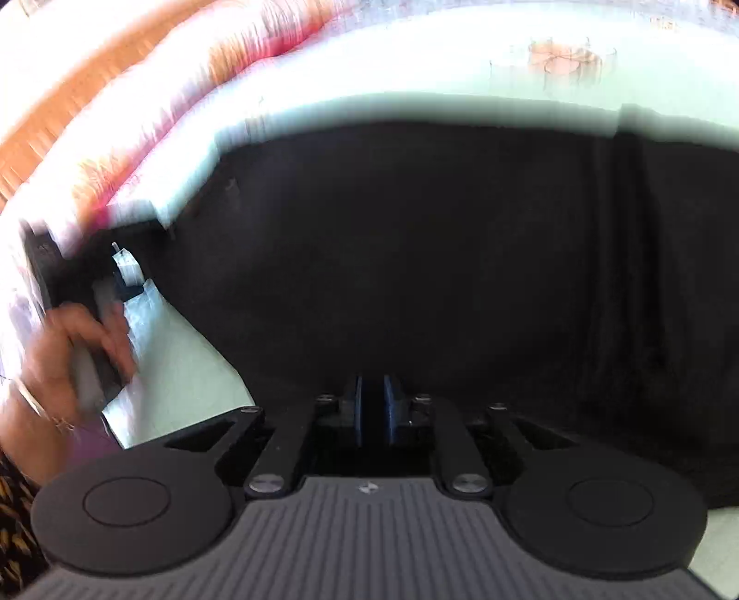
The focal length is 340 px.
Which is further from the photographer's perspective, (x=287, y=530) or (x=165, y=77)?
(x=165, y=77)

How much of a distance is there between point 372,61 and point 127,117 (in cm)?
62.0

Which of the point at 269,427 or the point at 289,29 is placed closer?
the point at 269,427

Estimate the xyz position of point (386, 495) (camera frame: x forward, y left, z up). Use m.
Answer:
(0.054, -0.002, -0.034)

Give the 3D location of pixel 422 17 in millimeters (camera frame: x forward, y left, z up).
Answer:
(630, -122, 711)

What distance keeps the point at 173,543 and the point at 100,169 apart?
2.916 feet

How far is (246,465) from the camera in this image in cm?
6.8

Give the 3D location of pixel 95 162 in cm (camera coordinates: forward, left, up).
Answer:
(56.0, 65.1, 33.1)

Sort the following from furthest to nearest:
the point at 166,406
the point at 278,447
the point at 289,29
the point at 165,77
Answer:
1. the point at 289,29
2. the point at 165,77
3. the point at 166,406
4. the point at 278,447

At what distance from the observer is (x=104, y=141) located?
566 mm

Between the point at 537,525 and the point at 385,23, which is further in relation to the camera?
the point at 385,23

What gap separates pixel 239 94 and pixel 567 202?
82.8 cm

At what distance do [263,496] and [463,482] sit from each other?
0.04 m

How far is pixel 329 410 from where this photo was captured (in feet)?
0.31

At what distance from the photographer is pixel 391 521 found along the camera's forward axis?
4.8 centimetres

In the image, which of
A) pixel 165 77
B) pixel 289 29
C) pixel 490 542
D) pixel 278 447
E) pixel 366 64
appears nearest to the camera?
pixel 490 542

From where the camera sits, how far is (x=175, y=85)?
2.193 feet

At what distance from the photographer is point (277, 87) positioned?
1.971ft

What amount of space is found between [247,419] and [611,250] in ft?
0.61

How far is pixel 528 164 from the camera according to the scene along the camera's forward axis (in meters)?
0.20

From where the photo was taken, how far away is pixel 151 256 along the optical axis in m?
0.29

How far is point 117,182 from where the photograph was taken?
0.63 m

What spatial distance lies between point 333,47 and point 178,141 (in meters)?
0.44
